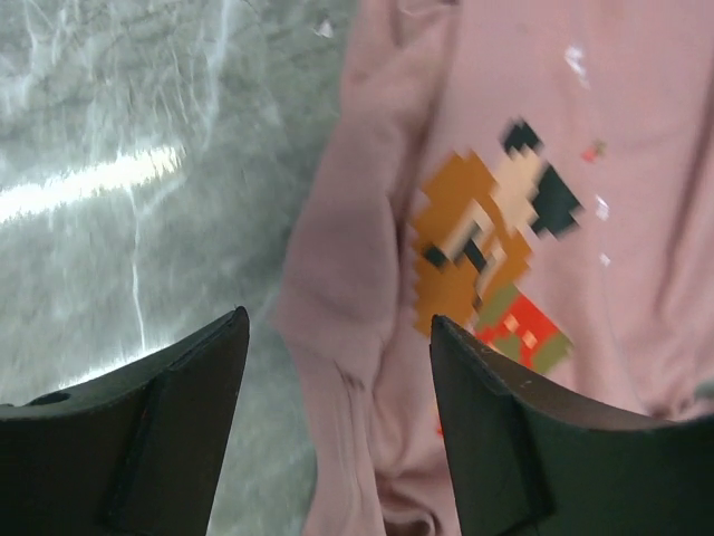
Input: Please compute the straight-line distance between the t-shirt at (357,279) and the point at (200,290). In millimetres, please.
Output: approximately 78 millimetres
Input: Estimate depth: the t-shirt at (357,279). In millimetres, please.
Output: approximately 190 millimetres
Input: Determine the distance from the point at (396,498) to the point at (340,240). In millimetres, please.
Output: approximately 154 millimetres
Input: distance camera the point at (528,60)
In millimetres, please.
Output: approximately 194 millimetres
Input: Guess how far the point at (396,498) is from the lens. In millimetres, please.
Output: approximately 244 millimetres
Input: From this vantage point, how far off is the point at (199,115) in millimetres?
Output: approximately 195 millimetres
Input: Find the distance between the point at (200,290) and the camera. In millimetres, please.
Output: approximately 210 millimetres
